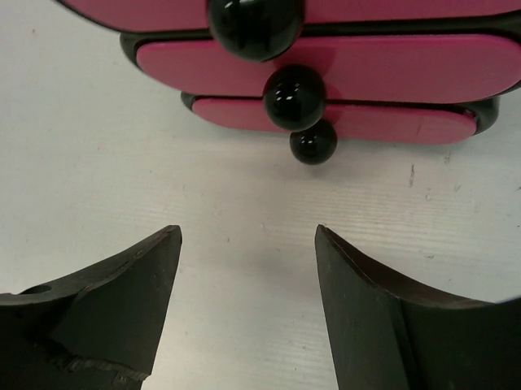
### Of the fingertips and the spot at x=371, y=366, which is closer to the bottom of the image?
the spot at x=371, y=366

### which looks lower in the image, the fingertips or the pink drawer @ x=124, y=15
the fingertips

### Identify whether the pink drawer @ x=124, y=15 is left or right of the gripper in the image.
left

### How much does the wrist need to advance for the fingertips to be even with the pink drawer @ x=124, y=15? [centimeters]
about 5.9 centimeters

